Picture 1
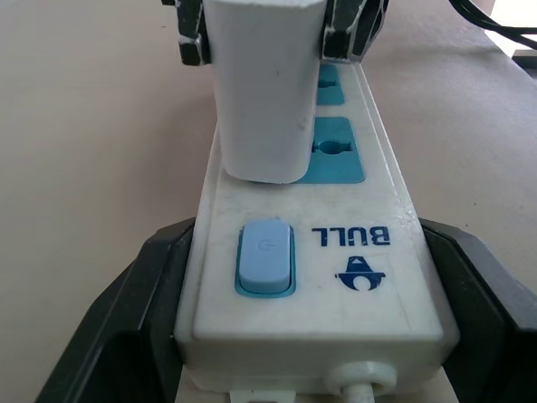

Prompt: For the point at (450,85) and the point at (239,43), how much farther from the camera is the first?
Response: 0.136m

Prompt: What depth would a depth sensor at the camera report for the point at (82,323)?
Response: 0.063m

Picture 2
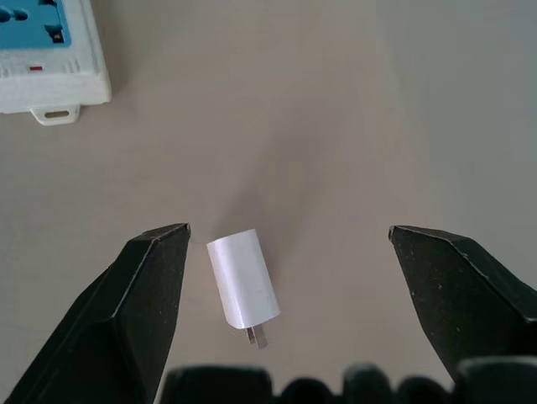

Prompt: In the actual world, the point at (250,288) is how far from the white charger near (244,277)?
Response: 0.007m

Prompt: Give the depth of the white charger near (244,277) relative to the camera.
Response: 0.188m

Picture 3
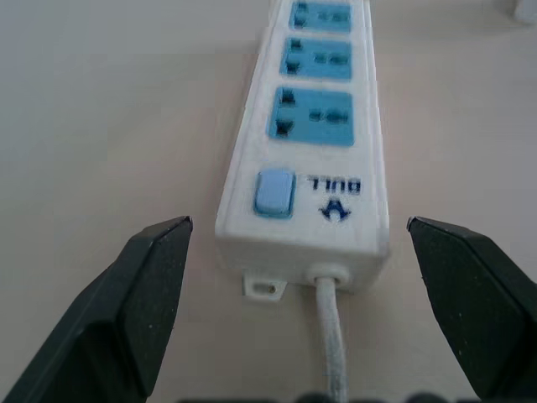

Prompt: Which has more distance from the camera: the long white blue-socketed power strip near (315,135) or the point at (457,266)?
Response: the long white blue-socketed power strip near (315,135)

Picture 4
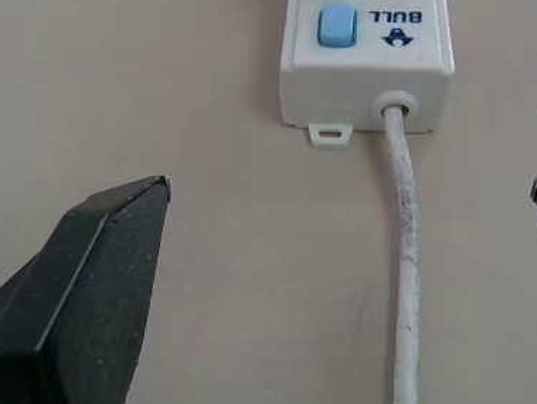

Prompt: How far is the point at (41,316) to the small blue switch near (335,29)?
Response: 0.142m

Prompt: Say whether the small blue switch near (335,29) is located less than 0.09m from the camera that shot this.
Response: no

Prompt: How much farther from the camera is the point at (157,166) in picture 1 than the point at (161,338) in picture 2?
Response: 0.077m

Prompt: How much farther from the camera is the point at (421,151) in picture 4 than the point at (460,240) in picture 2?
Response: 0.122m

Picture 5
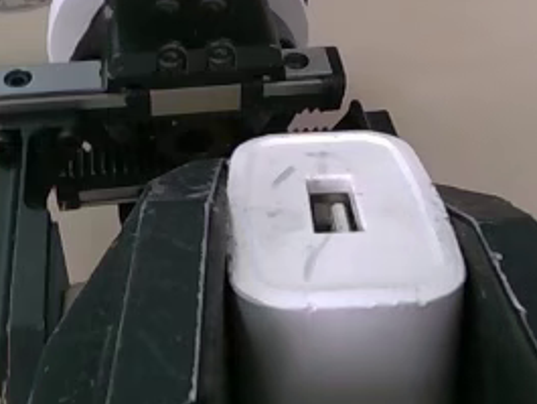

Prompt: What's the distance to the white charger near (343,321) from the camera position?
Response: 0.072m

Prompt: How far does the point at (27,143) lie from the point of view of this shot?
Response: 0.166m

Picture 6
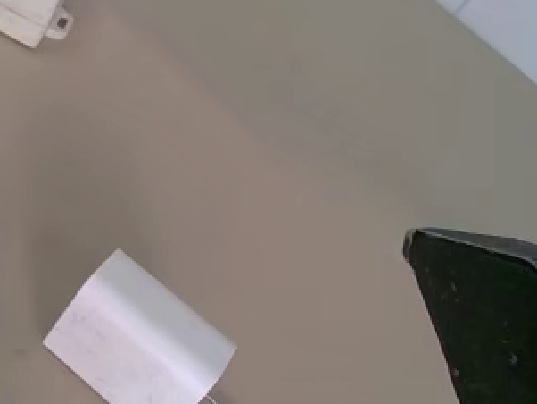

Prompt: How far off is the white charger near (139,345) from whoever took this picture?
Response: 0.213m

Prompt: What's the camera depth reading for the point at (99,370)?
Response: 0.222m

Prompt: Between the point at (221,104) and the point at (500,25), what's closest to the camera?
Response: the point at (221,104)

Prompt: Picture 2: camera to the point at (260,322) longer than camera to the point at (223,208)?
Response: no

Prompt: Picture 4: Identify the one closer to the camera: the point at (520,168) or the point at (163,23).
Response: the point at (520,168)

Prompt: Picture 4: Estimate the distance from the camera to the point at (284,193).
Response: 0.192m

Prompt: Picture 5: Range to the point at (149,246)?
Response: 0.075m

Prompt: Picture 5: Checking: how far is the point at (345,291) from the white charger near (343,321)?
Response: 0.003m

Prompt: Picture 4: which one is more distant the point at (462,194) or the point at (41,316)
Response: the point at (462,194)

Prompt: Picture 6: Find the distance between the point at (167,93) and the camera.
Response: 0.352m

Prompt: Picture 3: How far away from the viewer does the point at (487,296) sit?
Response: 0.067m

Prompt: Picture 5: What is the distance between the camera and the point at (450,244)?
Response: 0.079m

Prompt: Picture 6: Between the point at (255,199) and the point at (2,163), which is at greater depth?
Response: the point at (255,199)

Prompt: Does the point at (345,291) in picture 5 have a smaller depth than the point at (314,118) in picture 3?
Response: yes

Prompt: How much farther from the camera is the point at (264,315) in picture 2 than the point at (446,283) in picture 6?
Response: 0.087m

